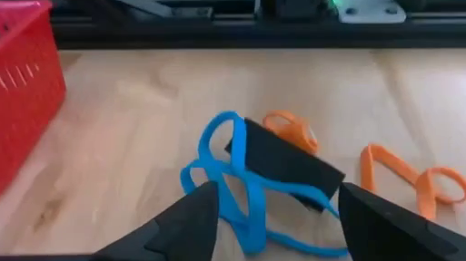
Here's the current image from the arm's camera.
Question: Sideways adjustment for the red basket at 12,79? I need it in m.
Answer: 0.127 m to the left.

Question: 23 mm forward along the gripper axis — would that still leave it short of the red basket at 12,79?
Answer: Yes.

